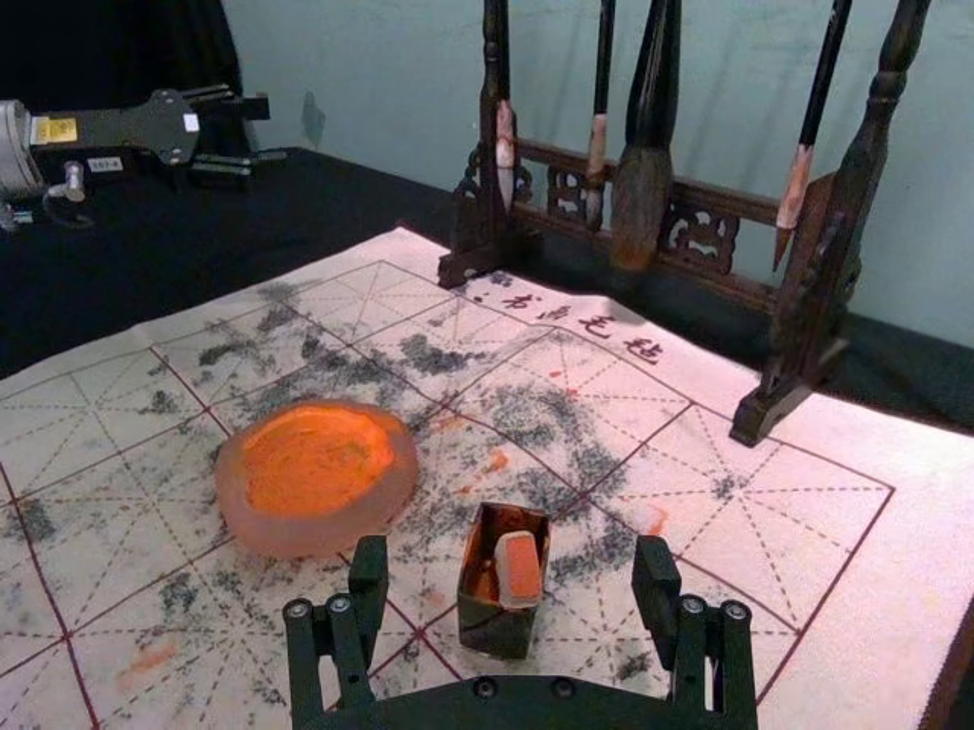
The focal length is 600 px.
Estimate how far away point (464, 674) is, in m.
0.211
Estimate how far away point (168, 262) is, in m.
0.529
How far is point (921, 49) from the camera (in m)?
0.331
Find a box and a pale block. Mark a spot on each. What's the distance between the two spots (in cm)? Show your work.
Box: at (495, 627), depth: about 19.9 cm
Pale block: at (518, 571), depth: about 18.2 cm
Offset across the image: about 2.6 cm
Depth offset = 19.9 - 18.2 = 1.7 cm
Distance = sqrt(offset across the image^2 + depth offset^2) = sqrt(2.6^2 + 1.7^2) = 3.1 cm
